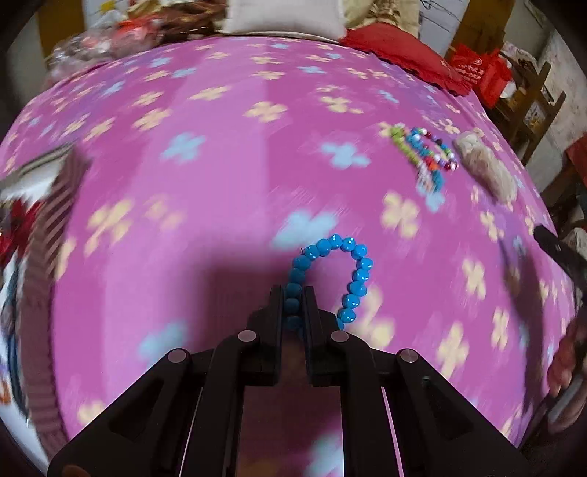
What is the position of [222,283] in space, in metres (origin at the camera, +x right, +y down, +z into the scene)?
(-0.040, 0.025, 0.128)

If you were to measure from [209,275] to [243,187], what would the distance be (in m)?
0.069

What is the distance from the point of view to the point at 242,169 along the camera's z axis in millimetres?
167

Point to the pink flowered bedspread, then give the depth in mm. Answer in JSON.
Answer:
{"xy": [220, 147], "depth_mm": 176}

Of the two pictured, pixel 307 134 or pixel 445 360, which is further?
pixel 307 134

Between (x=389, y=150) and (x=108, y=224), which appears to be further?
(x=389, y=150)

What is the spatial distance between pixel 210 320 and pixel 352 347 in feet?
0.270

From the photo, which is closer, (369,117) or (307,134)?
(307,134)

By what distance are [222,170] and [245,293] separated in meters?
0.097

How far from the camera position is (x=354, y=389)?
51 millimetres

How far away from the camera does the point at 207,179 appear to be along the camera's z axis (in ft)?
0.521

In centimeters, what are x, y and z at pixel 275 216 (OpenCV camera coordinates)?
(-1.0, -1.6, 15.2)

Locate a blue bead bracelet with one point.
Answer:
(352, 272)

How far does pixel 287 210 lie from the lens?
0.156 m

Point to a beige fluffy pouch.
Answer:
(484, 165)

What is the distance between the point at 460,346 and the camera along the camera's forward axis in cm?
12.5

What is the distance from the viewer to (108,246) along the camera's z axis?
0.124 m

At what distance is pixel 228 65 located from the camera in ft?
0.870

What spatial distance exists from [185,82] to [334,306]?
1.070ft

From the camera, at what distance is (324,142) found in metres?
0.195
